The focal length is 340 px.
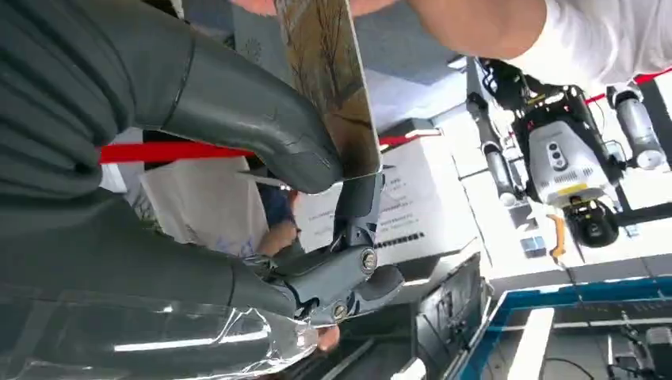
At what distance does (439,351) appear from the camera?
113.98 inches

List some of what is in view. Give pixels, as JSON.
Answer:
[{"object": "brownish patterned card", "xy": [329, 79]}]

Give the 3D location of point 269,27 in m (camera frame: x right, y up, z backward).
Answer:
(-0.224, 0.555, -1.146)

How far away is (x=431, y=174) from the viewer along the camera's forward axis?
220.53 inches

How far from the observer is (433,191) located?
5.618 meters

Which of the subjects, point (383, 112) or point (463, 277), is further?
point (383, 112)

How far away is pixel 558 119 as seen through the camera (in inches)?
63.99

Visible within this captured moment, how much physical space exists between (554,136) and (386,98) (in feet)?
9.221

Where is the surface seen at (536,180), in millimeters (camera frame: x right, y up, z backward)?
(968, 59, -1652)

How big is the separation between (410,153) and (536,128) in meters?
4.081

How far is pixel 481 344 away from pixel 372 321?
9.195 feet

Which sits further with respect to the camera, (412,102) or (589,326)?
(412,102)

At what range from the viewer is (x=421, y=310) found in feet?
8.525

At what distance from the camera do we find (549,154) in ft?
5.220

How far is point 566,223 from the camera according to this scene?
5.563ft

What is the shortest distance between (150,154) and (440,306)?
2.636m

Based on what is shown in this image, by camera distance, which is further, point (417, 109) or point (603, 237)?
point (417, 109)

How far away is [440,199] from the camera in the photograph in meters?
5.574
